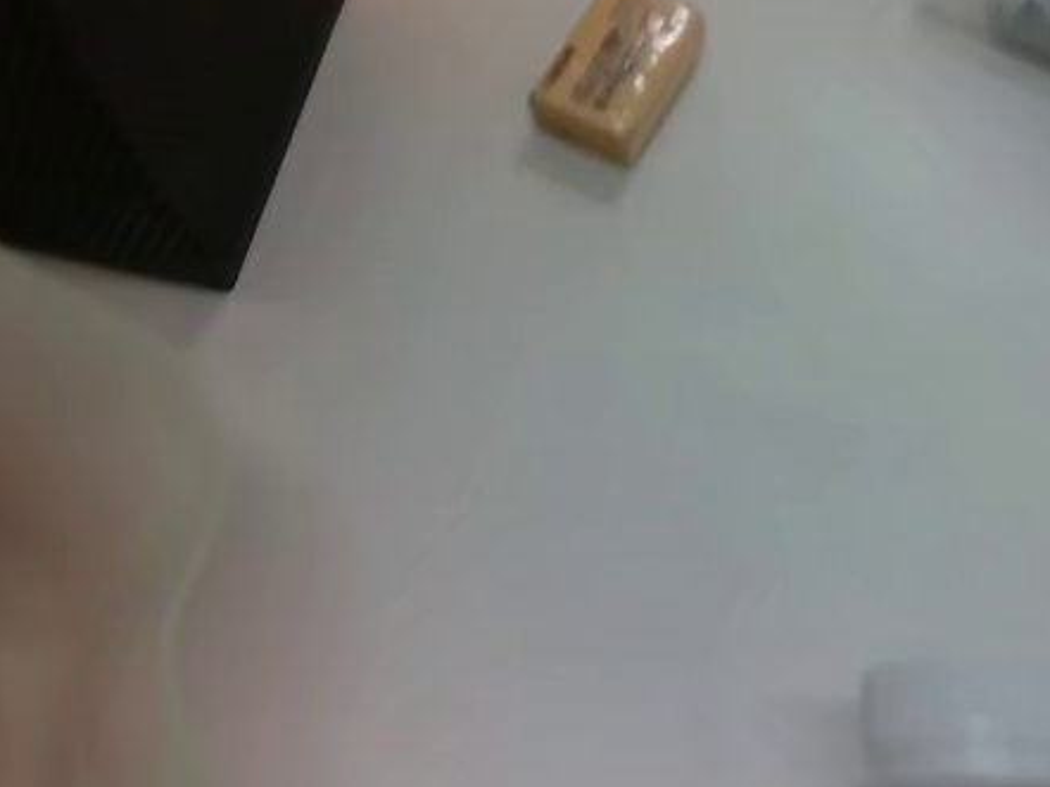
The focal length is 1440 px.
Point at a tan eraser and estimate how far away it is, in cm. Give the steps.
Position in the image: (623, 65)
Opposite edges: (568, 38), (671, 102)
Size in the image = √((671 - 568)² + (102 - 38)²) = 121 px
Physical size ≈ 2.4 cm
Distance from the camera = focal length · physical size / size in the image = 1440 · 2.4 / 121 = 28.6 cm
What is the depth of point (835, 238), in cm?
27.8
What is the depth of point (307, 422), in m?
0.263
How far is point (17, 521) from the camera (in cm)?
25.1
